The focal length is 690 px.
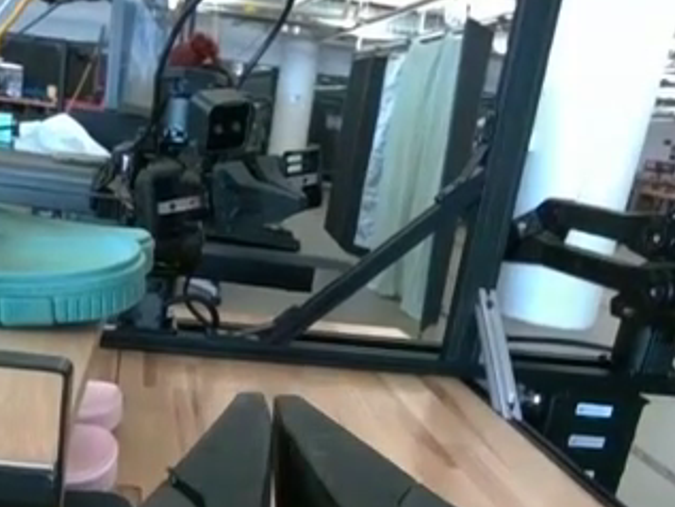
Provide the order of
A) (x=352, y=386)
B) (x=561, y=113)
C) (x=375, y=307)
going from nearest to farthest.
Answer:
(x=352, y=386), (x=375, y=307), (x=561, y=113)

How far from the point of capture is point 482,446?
22.71 inches

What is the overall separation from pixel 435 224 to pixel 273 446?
2.236ft

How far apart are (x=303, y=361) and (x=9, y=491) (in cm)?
50.9

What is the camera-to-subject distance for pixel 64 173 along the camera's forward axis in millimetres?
871

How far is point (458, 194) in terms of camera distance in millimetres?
751

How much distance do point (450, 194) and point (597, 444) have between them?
34.4cm

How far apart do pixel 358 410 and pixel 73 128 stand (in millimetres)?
639

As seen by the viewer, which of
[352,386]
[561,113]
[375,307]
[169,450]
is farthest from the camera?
[561,113]

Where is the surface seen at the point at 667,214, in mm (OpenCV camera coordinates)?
(361, -41, 851)

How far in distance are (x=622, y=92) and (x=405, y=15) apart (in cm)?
136.0

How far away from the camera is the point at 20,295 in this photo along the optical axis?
292 millimetres

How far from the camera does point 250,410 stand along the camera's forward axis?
9.6 cm

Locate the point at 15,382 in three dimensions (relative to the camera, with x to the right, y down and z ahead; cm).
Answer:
(-11.1, 4.5, 22.2)

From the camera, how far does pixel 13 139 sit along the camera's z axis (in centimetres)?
104.8

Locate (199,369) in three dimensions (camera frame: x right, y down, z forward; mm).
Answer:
(-127, 106, 615)

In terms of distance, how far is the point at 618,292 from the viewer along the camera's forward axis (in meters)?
0.874

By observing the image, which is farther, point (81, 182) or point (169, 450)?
point (81, 182)

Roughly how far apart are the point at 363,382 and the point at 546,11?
1.251ft

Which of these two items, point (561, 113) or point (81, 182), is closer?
point (81, 182)

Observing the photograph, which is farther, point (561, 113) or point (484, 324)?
point (561, 113)

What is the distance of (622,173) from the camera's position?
3.505 m

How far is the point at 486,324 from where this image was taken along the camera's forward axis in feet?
2.437
